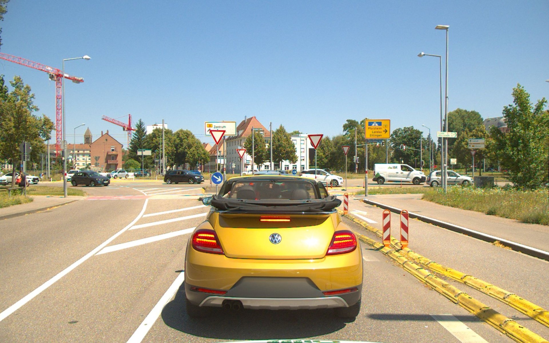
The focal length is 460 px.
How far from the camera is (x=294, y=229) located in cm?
429

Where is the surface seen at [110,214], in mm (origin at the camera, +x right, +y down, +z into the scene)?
(-6255, 1628, 17120)

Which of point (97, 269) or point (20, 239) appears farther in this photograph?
point (20, 239)

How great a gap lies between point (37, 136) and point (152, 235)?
102 feet

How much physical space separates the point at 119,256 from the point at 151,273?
2.01 meters

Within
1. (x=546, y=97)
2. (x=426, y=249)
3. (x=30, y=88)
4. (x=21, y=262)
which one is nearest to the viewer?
(x=21, y=262)

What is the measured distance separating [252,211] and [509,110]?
2524cm

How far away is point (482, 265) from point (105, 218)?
12.4 meters

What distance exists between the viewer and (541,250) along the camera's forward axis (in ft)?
28.2

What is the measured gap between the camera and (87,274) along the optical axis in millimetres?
6818

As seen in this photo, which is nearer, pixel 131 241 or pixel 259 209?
pixel 259 209

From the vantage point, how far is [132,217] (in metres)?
15.9

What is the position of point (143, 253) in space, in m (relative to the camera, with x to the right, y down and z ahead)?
(-2.50, 1.50, 8.56)

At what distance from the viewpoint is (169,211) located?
1794 centimetres

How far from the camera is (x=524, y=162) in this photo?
25.3 m

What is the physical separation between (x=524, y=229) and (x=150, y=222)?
33.3ft

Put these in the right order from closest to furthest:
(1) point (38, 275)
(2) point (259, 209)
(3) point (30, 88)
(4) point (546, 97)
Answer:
(2) point (259, 209)
(1) point (38, 275)
(4) point (546, 97)
(3) point (30, 88)

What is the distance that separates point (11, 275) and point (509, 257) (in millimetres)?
8426

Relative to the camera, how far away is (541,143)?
26.9 m

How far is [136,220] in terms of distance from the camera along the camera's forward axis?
14.8 meters

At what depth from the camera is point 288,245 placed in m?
4.16

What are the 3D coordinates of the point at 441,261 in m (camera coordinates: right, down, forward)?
(2.82, 1.53, 8.03)
